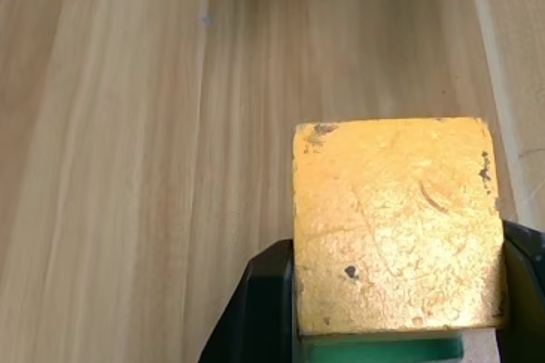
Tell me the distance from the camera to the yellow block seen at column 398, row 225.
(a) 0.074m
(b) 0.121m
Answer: (b) 0.121m
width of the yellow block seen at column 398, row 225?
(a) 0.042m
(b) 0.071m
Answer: (a) 0.042m
